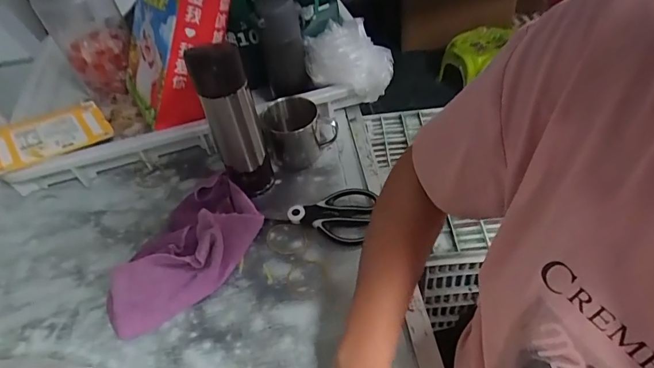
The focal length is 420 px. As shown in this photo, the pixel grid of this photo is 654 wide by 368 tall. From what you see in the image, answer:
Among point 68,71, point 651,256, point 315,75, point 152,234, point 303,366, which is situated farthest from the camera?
point 68,71

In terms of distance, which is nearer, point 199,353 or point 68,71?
point 199,353

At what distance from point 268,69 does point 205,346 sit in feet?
1.47

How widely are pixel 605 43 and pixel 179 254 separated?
1.639 ft

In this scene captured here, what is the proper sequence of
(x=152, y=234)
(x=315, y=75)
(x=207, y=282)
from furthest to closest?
(x=315, y=75) → (x=152, y=234) → (x=207, y=282)

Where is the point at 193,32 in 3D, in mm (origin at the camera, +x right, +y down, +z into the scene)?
(-194, -220, 612)

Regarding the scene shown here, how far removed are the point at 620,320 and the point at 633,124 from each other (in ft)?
0.34

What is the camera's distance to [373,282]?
407 mm

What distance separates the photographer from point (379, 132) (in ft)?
3.52

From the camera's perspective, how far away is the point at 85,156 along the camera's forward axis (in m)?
0.65

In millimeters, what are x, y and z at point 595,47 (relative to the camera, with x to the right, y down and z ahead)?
(146, -74, 228)

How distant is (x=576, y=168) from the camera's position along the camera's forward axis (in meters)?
0.25

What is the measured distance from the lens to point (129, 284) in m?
0.51

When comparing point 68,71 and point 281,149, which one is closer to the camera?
point 281,149

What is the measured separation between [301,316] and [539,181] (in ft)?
1.03

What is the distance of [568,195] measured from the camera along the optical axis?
250mm

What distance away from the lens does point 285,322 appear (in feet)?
1.58

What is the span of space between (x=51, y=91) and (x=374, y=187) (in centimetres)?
75.1

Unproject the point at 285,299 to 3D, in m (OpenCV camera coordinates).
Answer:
(-0.050, 0.138, 0.505)

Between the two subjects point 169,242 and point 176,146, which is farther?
point 176,146

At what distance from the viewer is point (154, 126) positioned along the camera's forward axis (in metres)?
0.66

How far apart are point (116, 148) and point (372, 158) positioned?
15.65 inches

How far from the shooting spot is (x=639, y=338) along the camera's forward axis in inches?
8.70
